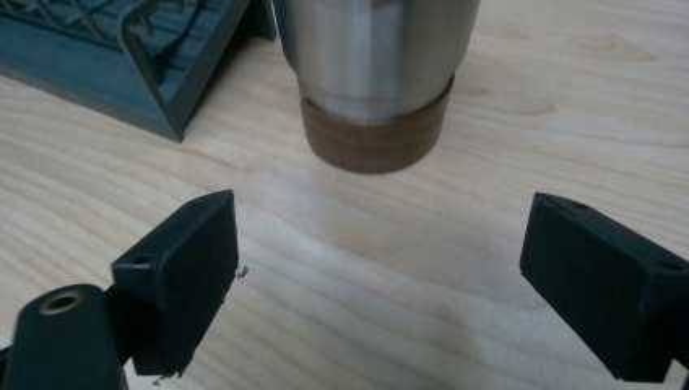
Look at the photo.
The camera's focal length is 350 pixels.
Between the spot at pixel (x=112, y=366) and the steel cup located at (x=374, y=67), the object deeper in the scene is the steel cup located at (x=374, y=67).
In this image, the depth of the spot at pixel (x=577, y=317) is roughly 74 millimetres.
Of the pair the spot at pixel (x=221, y=164) and the spot at pixel (x=369, y=95), the one farther out is the spot at pixel (x=221, y=164).
